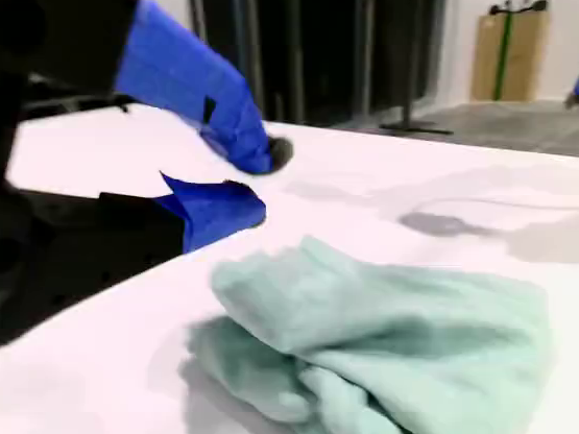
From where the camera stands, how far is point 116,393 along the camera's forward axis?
190 mm

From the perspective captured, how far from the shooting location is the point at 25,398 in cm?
19.4

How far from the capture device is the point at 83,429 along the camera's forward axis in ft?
0.587

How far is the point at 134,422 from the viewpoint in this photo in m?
0.179

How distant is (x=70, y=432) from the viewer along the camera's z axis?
0.179m

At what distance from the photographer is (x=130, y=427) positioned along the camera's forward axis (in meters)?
0.177

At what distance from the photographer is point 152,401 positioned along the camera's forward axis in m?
0.185
